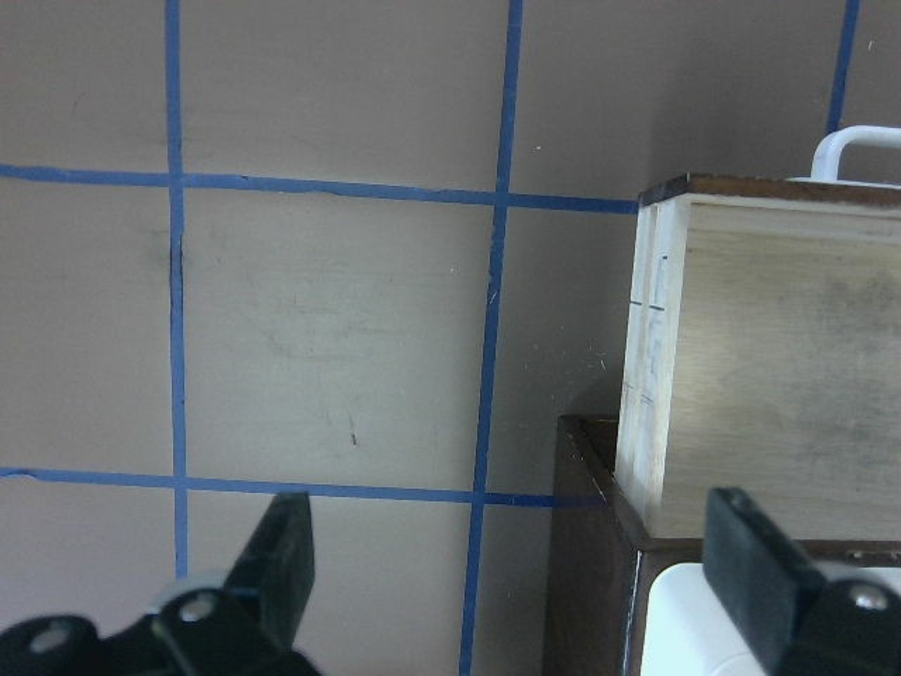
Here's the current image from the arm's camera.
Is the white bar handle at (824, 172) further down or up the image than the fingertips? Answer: Up
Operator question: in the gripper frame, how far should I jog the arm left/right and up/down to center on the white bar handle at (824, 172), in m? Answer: Right 0.173 metres, up 0.084 metres
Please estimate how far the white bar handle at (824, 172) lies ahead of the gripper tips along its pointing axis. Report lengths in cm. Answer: Approx. 20.9 centimetres
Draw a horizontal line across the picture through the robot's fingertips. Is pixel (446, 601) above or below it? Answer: Below
